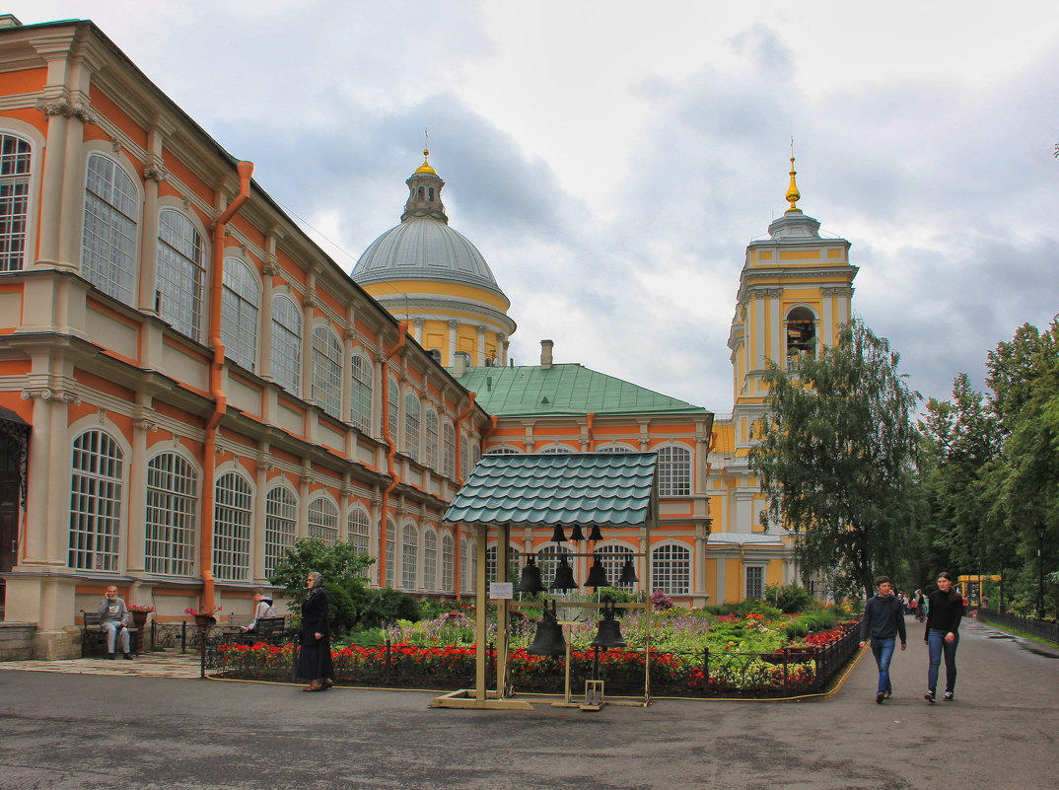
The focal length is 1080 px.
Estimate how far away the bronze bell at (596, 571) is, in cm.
1235.9
